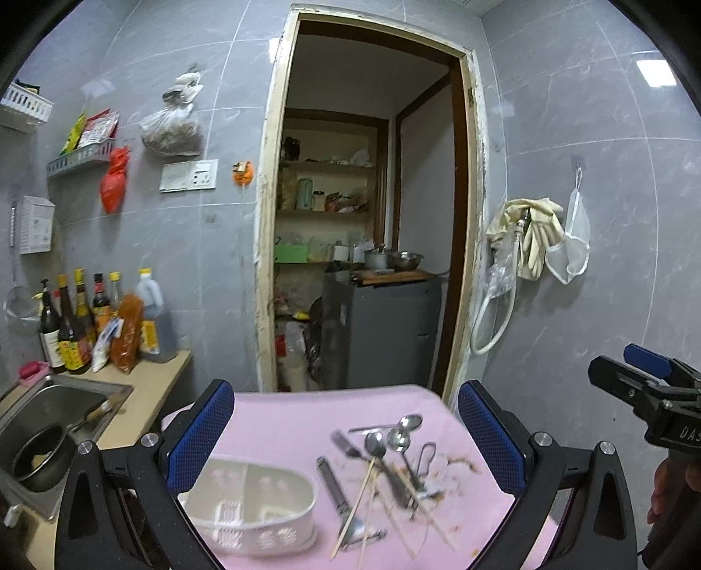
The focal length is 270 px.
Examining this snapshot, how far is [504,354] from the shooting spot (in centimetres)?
87.0

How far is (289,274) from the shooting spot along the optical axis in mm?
2028

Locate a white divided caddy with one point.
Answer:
(253, 504)

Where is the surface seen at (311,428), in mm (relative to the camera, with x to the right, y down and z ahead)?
(-62, 219, 443)

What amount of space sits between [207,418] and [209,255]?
69.0 centimetres

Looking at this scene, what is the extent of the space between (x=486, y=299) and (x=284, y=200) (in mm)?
1595

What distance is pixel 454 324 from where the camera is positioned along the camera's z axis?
0.978m

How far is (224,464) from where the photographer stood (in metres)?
0.219

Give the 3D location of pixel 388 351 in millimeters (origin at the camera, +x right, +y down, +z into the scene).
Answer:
(207, 226, 1296)

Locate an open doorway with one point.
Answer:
(363, 245)

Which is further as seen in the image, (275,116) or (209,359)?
(209,359)

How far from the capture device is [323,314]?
1.644 meters

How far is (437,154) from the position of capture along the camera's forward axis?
50.12 inches

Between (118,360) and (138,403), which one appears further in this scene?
(118,360)

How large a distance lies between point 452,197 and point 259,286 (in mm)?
1016

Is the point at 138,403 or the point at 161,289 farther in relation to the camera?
the point at 161,289

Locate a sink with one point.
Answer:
(53, 420)

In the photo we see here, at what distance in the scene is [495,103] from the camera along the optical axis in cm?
71.8

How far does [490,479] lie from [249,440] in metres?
0.394

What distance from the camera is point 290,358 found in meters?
1.692
